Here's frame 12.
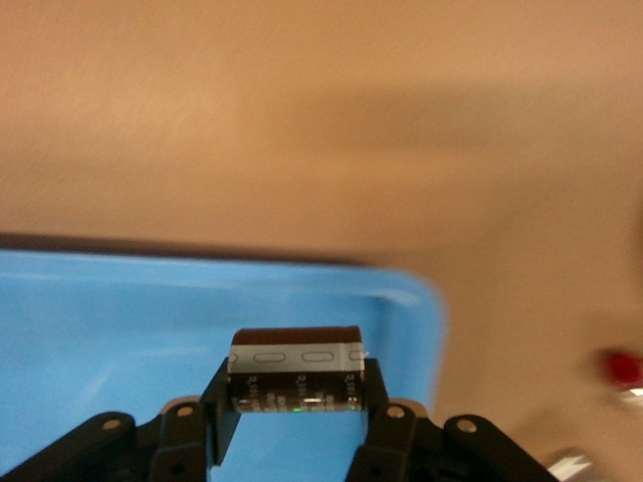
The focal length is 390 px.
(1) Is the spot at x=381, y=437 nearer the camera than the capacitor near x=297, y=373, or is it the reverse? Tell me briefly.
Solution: Should be the spot at x=381, y=437.
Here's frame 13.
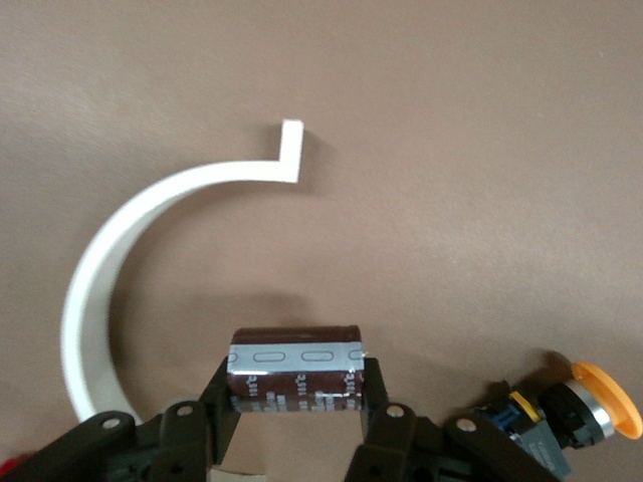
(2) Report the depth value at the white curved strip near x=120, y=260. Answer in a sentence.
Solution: I'd say 17.1 cm.
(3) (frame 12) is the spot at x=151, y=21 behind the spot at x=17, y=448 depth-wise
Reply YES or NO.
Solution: NO
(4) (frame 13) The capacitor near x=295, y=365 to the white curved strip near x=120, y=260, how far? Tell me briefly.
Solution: approx 9.5 cm
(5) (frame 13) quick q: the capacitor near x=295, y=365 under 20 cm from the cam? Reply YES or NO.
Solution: YES
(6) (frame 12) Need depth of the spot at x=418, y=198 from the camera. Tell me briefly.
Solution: Maybe 22.0 cm.
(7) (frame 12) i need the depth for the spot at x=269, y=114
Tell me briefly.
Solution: Around 20.1 cm.
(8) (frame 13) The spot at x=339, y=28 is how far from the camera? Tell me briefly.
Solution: Looks like 17.7 cm.
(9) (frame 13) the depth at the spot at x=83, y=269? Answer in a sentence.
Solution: The camera is 15.2 cm from the spot at x=83, y=269.
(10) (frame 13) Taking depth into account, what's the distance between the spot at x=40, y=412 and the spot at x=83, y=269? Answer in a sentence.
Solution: It's about 8.4 cm.
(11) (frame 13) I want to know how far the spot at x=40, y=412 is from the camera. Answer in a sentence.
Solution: The spot at x=40, y=412 sits about 18.1 cm away.
